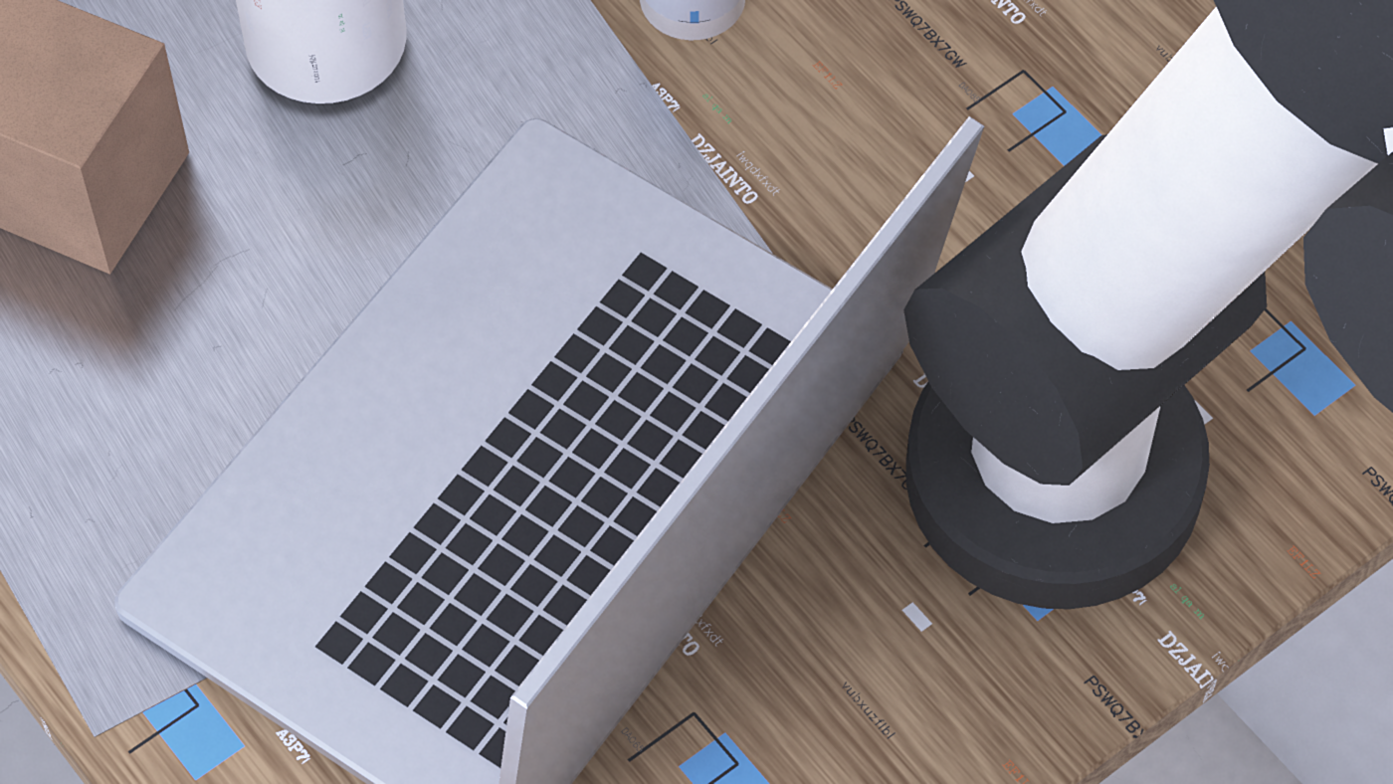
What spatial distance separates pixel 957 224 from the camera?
1.761 metres

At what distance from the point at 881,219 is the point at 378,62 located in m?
0.268

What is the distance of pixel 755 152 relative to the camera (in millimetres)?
1782

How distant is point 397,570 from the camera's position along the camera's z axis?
1650mm

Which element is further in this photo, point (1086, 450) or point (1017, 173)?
point (1017, 173)

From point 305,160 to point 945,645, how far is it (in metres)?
0.416

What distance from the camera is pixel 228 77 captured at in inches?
71.01

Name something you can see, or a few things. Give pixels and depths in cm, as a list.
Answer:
- laptop (527, 468): 167.7 cm

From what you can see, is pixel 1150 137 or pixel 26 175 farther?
pixel 26 175

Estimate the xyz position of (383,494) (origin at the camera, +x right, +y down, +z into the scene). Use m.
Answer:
(-0.149, 0.049, 1.670)

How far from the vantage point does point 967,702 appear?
5.352 feet

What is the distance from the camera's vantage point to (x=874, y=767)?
63.59 inches

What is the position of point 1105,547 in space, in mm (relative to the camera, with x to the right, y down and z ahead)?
(191, 73, 1632)

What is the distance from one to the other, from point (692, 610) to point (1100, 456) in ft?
0.693

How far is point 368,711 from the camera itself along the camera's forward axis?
1615 millimetres

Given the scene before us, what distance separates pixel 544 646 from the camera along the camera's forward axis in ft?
5.348

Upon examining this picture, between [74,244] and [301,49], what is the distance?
0.489 ft

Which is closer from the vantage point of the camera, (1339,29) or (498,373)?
(1339,29)
